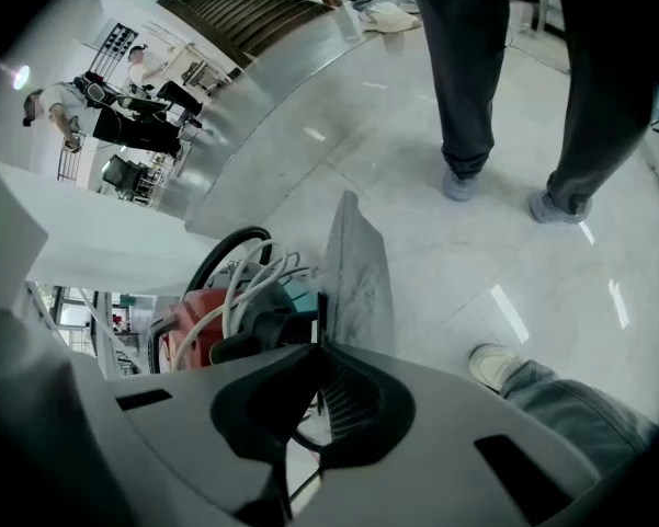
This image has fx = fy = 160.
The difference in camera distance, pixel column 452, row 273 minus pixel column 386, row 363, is 0.300 m.
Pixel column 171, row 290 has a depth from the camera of 0.495 m.
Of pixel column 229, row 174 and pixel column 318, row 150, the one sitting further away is pixel column 318, row 150.
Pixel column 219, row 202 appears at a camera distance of 0.545 m.
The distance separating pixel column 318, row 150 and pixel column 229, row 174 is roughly 0.356 m.
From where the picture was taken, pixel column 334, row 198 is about 0.580 m away.
